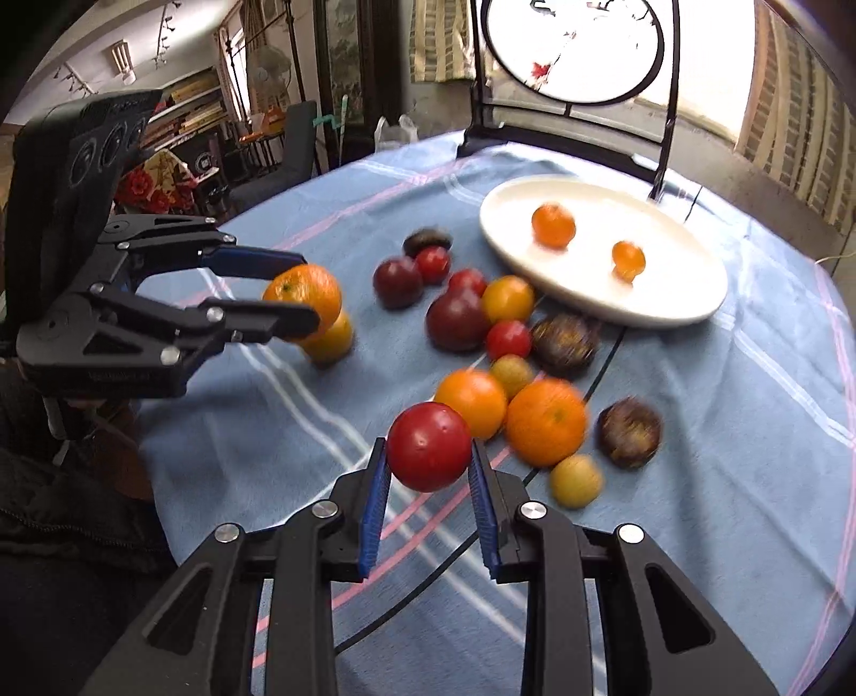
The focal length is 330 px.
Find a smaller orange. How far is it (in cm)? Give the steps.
Location: (471, 392)
Endpoints: (449, 375), (502, 423)
Size in pixels = √((502 − 449)² + (423 − 375)²) = 72 px
Physical size ≈ 3.7 cm
Depth = focal length × physical size / size in pixels = 330 × 3.7 / 72 = 17.0 cm
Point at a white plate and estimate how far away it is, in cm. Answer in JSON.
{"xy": [682, 286], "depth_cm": 24.2}
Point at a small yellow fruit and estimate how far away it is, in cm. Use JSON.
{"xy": [575, 479], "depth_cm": 13.9}
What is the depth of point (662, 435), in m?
0.161
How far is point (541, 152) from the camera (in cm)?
49.8
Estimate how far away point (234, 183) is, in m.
2.854
